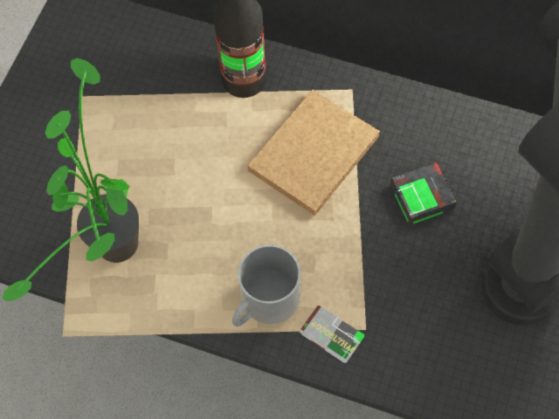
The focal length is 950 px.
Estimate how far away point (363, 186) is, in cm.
155.4
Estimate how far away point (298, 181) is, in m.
1.54
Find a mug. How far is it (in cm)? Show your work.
Location: (268, 283)
Edge pixels: (266, 245), (266, 323)
Span in the image = 323 - 245 = 78 px
Actual span ~ 12.1 cm
Depth = focal length * actual span / span in the image = 950 * 12.1 / 78 = 147.4 cm
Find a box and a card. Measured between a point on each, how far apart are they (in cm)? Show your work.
Box: pixel (423, 193), depth ~ 151.6 cm
Card: pixel (331, 333), depth ~ 145.0 cm
Difference in the image plane ~ 26.2 cm
Depth difference = 151.6 - 145.0 = 6.6 cm
Distance = sqrt(difference in the image plane**2 + depth difference**2) = sqrt(26.2**2 + 6.6**2) = 27.0 cm
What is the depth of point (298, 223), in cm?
152.8
